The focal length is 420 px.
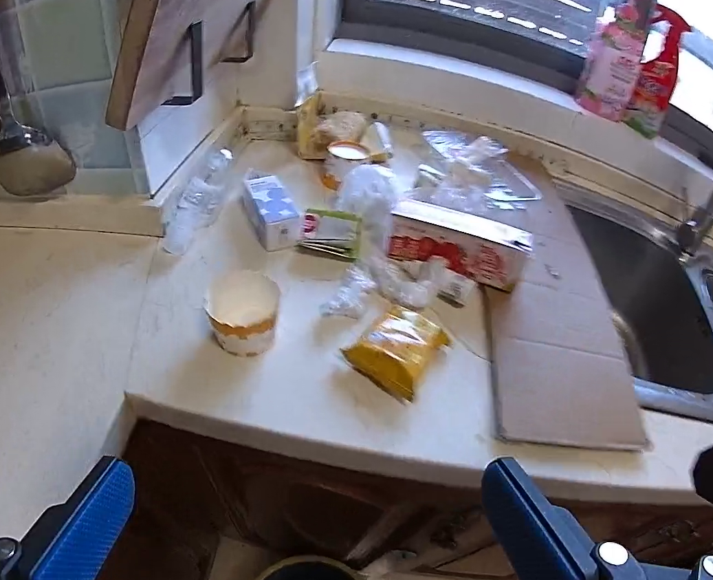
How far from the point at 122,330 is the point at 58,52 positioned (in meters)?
0.269

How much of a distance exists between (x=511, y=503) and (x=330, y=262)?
0.337 meters

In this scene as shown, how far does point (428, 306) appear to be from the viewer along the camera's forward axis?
390mm

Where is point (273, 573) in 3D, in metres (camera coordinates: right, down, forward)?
(-0.139, 0.510, 0.634)

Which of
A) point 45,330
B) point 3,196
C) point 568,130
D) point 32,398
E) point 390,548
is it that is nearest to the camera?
point 32,398

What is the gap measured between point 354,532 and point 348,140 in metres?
0.511

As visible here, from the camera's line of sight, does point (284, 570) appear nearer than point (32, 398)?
No

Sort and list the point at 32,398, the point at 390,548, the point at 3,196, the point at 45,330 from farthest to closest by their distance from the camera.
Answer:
the point at 390,548, the point at 3,196, the point at 45,330, the point at 32,398

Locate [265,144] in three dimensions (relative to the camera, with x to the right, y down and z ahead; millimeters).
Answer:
(-121, -206, 562)

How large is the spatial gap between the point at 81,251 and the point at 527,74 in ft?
2.519

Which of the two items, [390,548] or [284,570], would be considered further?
[284,570]

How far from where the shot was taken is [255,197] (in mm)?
415

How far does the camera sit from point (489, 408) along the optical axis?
1.061 feet

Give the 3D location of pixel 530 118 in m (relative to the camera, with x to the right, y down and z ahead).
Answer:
(0.297, -0.292, 0.633)

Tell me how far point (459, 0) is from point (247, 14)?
1.525 ft

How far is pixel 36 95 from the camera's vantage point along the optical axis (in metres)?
0.295

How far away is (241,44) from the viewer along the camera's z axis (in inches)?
16.84

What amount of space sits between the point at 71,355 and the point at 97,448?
93mm

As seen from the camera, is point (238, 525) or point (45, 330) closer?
point (45, 330)

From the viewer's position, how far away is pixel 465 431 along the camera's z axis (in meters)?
0.306

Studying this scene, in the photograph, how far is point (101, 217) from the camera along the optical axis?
0.392 meters

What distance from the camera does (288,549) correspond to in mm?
745

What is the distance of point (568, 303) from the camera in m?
0.418
